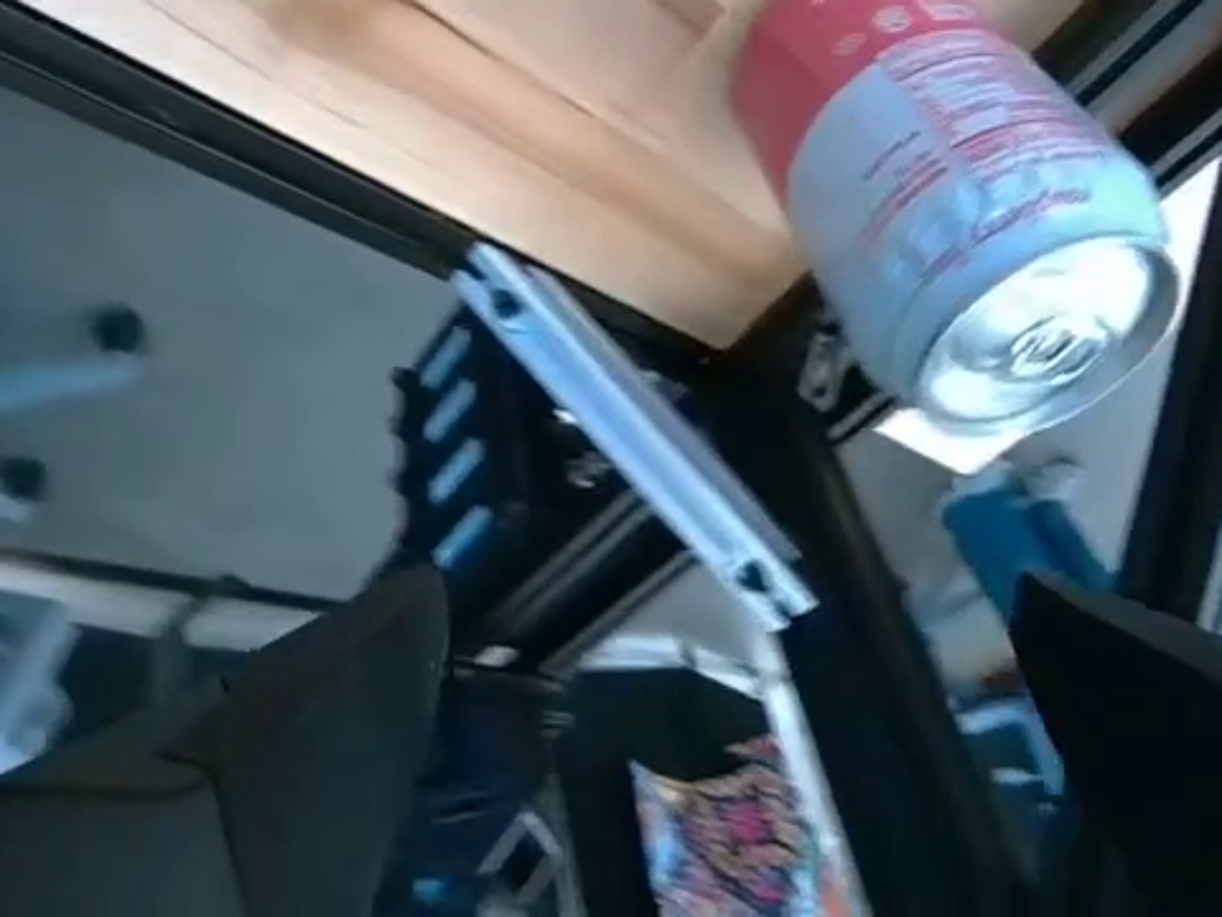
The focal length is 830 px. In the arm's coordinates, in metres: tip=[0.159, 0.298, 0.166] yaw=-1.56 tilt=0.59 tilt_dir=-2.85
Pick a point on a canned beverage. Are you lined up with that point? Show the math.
Canned beverage: pixel (971, 202)
Spot straight below the gripper: (593, 2)
Gap right in the image ≈ 0.059 m
Gap up in the image ≈ 0.004 m
Image right, in the arm's axes = (cos(yaw), sin(yaw)) = (cos(-1.56), sin(-1.56)) = (0.011, -1.000)
Image up, in the arm's axes = (-sin(yaw), cos(yaw)) = (1.000, 0.011)
Move = gap right × image right + gap up × image up = 0.059 × (0.011, -1.000) + 0.004 × (1.000, 0.011) = (0.005, -0.059) m
Target = tip + move = (0.159, 0.298) + (0.005, -0.059) = (0.164, 0.239) m
Length of the move = √(0.005² + (-0.059)²) = 0.059 m
Lined up (within 0.02 m)? 0.059 ≥ 0.02, so no
